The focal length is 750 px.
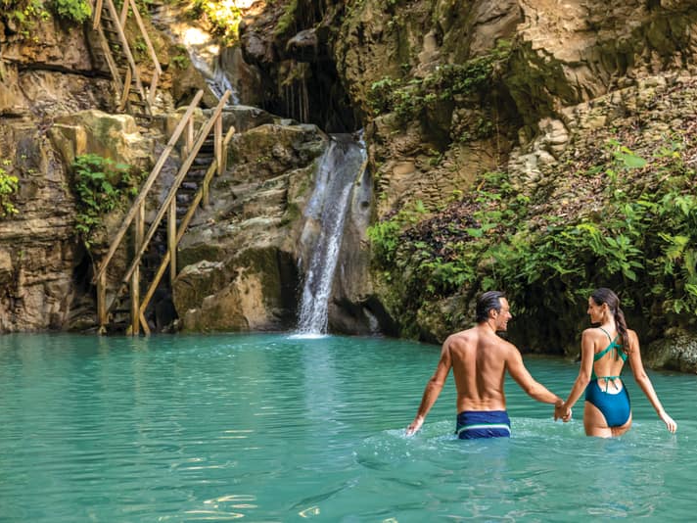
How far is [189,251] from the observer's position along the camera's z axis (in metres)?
19.5

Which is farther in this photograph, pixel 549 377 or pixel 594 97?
pixel 594 97

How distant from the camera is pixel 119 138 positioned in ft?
68.8

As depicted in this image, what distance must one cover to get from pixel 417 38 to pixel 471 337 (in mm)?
16562

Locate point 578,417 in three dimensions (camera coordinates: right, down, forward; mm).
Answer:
(2142, 1457, 6970)

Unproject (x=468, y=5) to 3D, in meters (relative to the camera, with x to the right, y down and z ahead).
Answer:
(3.03, -6.46, 18.90)

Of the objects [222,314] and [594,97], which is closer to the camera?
[594,97]

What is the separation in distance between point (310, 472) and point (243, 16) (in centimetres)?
2805

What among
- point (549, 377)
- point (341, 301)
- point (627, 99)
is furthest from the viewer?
point (341, 301)

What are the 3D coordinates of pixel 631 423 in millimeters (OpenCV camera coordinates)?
(2339, 1337, 6158)

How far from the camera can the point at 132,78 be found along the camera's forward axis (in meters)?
24.7

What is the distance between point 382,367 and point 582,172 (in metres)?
5.70

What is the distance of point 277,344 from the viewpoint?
15053mm

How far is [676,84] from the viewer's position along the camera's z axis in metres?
13.9

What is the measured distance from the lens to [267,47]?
27827mm

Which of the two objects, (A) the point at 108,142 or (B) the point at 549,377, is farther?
(A) the point at 108,142

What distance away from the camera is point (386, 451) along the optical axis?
17.5 ft

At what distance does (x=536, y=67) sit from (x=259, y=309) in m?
8.49

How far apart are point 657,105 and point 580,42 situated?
2.32 meters

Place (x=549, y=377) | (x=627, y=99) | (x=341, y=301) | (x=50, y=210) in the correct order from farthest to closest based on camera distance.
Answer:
(x=50, y=210), (x=341, y=301), (x=627, y=99), (x=549, y=377)

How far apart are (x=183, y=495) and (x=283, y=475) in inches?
27.0

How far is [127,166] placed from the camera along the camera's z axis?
68.0 feet

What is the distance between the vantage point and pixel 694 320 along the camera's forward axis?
9.41 metres
